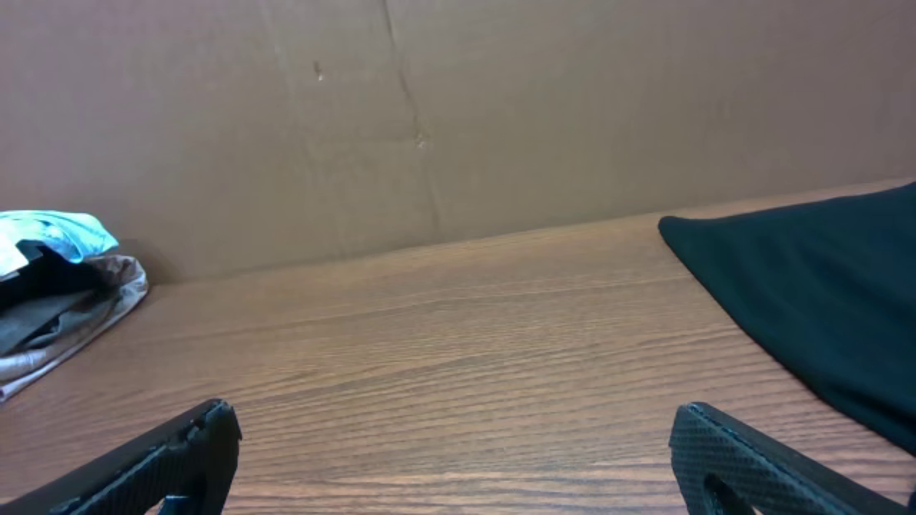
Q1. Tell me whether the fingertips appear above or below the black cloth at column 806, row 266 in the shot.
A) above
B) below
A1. B) below

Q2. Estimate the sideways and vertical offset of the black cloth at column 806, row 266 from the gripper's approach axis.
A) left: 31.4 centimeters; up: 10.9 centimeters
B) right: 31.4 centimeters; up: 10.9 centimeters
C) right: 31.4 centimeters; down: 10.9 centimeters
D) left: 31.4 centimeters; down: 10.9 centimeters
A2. C) right: 31.4 centimeters; down: 10.9 centimeters

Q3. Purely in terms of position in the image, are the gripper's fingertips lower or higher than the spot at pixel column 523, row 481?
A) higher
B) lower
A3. A) higher

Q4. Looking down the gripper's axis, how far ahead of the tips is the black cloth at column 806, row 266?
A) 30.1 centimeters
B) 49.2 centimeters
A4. A) 30.1 centimeters

